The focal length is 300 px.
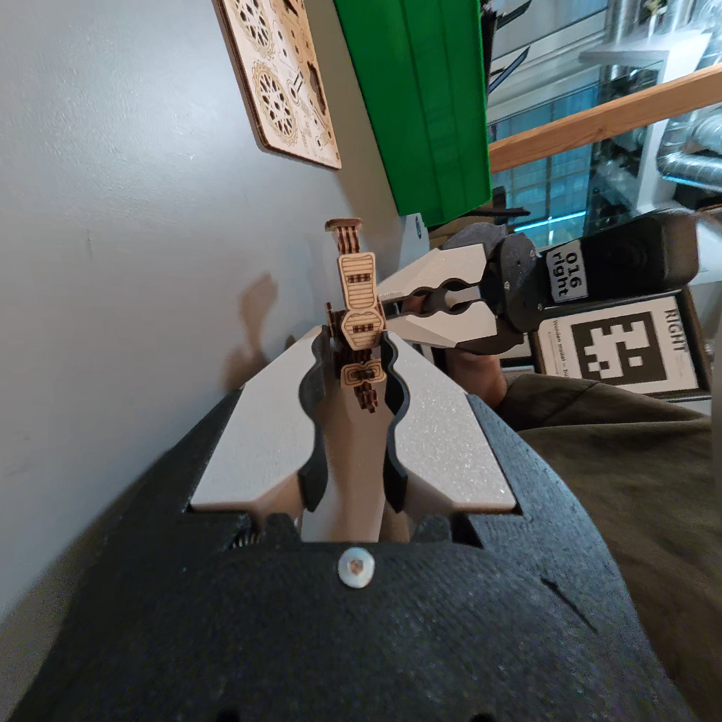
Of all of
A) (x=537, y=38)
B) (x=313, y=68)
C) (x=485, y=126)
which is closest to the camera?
(x=313, y=68)

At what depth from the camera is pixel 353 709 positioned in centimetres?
3.7

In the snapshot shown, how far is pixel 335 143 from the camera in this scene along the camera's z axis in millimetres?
211

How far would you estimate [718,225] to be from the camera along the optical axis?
2637mm

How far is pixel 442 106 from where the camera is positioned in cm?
27.1

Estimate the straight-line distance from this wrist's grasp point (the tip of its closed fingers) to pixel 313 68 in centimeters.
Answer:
17.8

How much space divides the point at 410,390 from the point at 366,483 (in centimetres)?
13.9

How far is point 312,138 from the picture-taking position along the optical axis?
18.2 centimetres

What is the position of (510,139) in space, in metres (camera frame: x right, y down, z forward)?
(1.095, -1.626, 2.225)

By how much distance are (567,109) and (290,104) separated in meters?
6.33

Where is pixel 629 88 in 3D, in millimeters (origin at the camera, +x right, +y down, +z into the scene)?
(3176, -3225, 3580)

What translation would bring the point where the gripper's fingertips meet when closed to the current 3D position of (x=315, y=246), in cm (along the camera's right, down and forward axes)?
(-2.7, -5.3, 2.5)

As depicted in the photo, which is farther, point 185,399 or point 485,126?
point 485,126

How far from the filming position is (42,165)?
6.9 centimetres

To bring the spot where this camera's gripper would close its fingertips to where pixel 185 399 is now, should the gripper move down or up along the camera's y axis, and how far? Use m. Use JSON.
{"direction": "down", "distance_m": 0.027}

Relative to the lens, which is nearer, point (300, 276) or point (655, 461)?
point (300, 276)

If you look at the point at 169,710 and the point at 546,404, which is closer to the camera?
the point at 169,710

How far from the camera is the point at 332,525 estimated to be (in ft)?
0.55

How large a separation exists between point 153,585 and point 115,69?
129 mm

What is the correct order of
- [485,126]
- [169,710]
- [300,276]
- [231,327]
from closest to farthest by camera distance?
1. [169,710]
2. [231,327]
3. [300,276]
4. [485,126]

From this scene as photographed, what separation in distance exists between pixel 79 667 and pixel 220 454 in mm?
38

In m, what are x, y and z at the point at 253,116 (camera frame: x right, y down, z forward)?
(-0.049, -0.111, 0.138)

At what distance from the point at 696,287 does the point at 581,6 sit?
14.886ft

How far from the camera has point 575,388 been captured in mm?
384

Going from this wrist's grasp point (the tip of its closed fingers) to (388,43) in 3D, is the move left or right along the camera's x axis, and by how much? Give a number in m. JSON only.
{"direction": "right", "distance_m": 0.023}

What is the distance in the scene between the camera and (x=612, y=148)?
4359 millimetres

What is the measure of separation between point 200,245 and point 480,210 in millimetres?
2061
